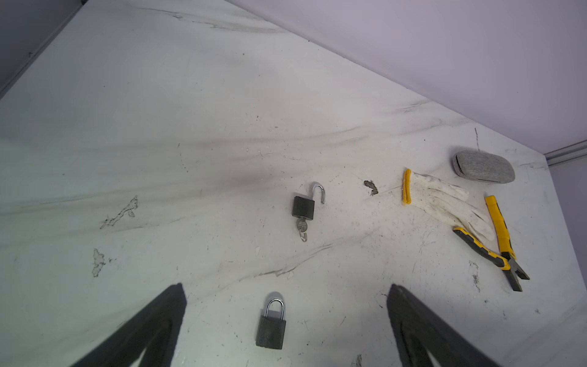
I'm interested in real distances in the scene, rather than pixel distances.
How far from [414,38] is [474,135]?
0.931ft

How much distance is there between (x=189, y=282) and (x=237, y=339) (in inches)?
3.32

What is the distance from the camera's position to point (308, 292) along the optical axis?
11.23 inches

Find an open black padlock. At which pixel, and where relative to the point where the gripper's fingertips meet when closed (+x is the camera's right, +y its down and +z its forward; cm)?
(303,207), offset (2.4, -1.3, 21.6)

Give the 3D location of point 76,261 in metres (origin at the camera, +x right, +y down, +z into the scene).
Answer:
(-0.231, 0.083, 0.224)

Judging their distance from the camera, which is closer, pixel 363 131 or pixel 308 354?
pixel 308 354

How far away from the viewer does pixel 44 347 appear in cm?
19.8

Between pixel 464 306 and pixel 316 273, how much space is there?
0.278 meters

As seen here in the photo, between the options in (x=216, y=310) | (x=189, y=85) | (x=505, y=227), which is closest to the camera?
(x=216, y=310)

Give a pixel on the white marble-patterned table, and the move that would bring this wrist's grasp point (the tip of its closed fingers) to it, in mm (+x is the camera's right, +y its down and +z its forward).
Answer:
(158,159), offset (-176, -78, 188)

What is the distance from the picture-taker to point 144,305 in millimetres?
230

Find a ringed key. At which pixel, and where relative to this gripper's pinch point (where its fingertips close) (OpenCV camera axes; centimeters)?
(300,226), offset (1.9, 1.3, 21.3)

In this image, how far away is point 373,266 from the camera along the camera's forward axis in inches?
12.84

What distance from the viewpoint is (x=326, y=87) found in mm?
419

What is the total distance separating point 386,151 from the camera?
41.3cm

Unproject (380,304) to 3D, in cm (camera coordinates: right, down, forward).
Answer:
(13.9, 17.4, 31.1)

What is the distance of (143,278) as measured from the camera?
0.778 ft

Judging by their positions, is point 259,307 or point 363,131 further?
point 363,131

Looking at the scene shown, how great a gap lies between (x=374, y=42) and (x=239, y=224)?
1.502 ft

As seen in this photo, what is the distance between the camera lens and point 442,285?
0.353 m

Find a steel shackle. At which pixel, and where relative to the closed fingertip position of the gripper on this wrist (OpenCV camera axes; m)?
(283, 310), offset (-0.005, 0.106, 0.172)
